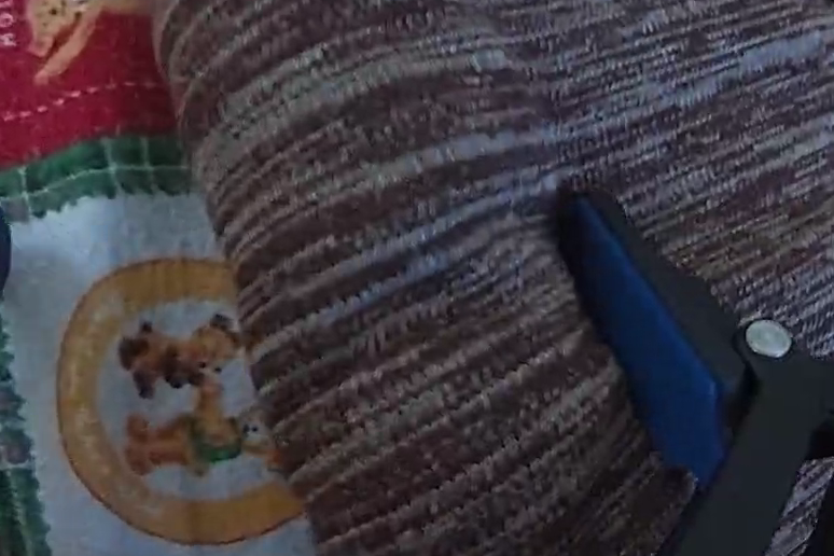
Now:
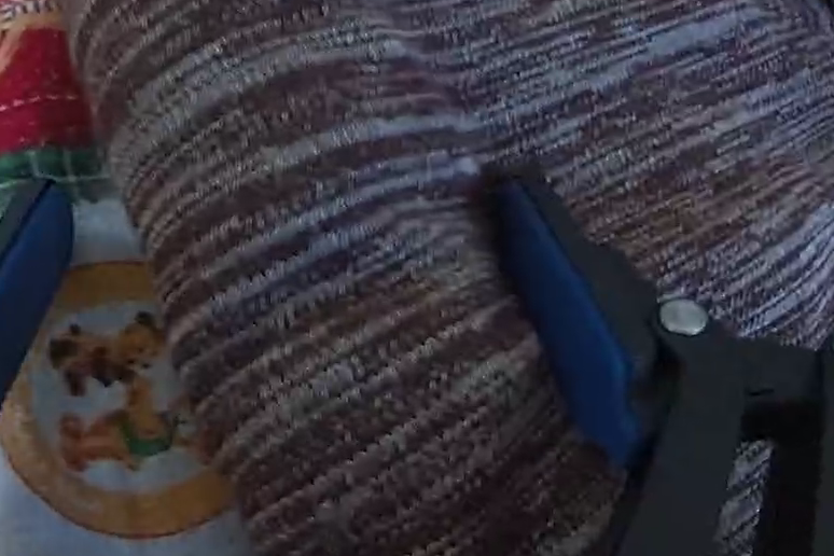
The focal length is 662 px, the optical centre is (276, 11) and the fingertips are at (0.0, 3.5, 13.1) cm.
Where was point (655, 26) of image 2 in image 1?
[746, 41]
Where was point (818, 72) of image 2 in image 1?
out of view
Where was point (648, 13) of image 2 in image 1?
[740, 27]
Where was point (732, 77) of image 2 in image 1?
[814, 97]
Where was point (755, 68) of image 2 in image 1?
out of view
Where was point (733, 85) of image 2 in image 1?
[815, 106]
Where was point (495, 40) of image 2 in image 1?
[589, 49]
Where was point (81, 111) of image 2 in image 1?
[161, 101]
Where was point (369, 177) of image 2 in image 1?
[469, 196]
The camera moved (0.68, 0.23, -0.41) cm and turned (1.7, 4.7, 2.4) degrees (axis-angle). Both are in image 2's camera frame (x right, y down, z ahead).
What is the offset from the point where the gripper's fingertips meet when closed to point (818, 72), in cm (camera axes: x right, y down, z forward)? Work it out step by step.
Match in image 1: out of view, so can't triangulate
Estimated depth ≈ 12.4 cm
Right of the camera ≈ 13.6 cm
Down from the camera ≈ 1.5 cm
From the fingertips = (right, down, depth) − fingertips = (13.6, 1.5, 12.4) − (0.0, 3.5, 13.1) = (13.6, -2.0, -0.7) cm
Would closing now pinch that exact spot? no
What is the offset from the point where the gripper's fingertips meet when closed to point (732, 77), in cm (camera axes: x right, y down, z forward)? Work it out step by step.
Match in image 1: (814, 97)
Lens distortion: too large to triangulate
Estimated depth ≈ 11.7 cm
Right of the camera ≈ 9.8 cm
Down from the camera ≈ 1.4 cm
From the fingertips = (right, down, depth) − fingertips = (9.8, 1.4, 11.7) − (0.0, 3.5, 13.1) = (9.8, -2.1, -1.4) cm
Would closing now pinch that exact spot? no
